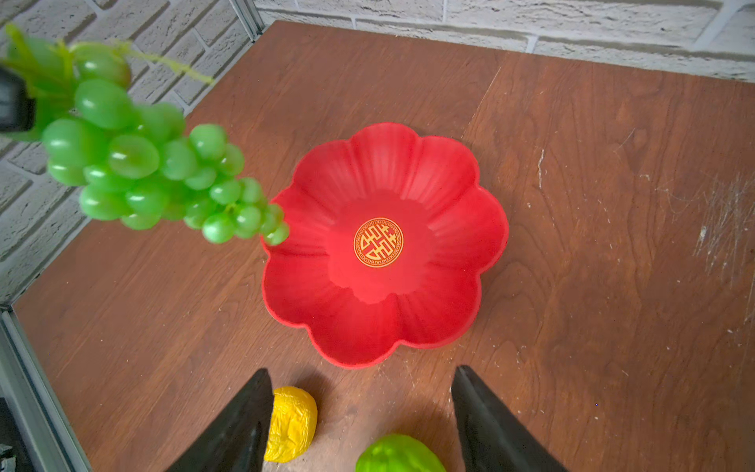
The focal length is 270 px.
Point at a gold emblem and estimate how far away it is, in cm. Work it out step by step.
Position in the image: (378, 238)
Opposite edges: (353, 242), (403, 242)
Span in pixels = 403 - 353 = 50 px
Physical span ≈ 6.0 cm
Distance = focal length · physical span / span in pixels = 270 · 6.0 / 50 = 32.4 cm
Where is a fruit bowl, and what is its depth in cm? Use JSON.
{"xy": [399, 228], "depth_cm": 32.2}
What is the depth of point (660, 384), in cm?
21.2
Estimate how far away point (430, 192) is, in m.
0.318
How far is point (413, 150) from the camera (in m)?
0.319
